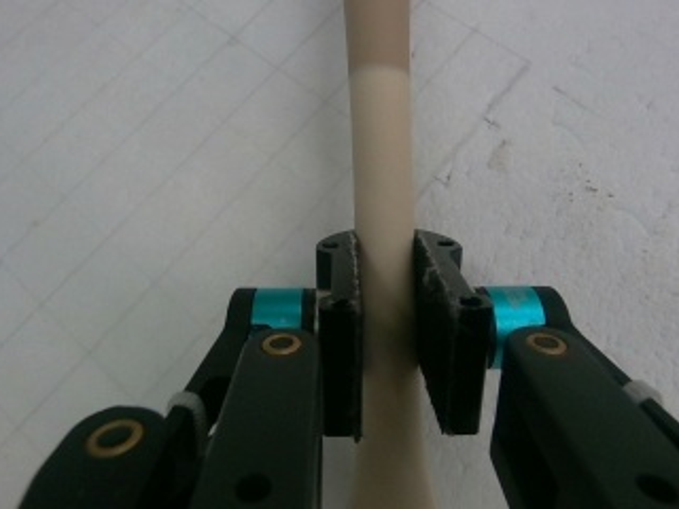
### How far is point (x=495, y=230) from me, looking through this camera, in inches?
Depth: 4.8 inches.

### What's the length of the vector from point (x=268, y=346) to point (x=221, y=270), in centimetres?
Looks like 6.0 centimetres.

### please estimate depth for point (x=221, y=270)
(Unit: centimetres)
12.3 centimetres, roughly.

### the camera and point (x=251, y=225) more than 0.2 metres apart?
No.

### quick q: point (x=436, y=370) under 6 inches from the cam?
Yes.

